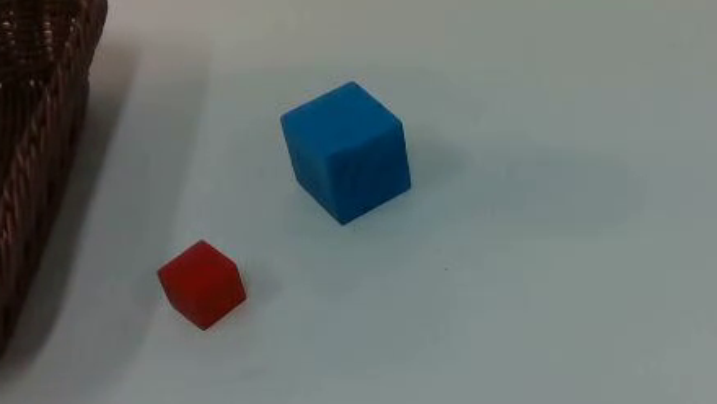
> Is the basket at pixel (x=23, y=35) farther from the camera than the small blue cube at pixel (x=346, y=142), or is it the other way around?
the basket
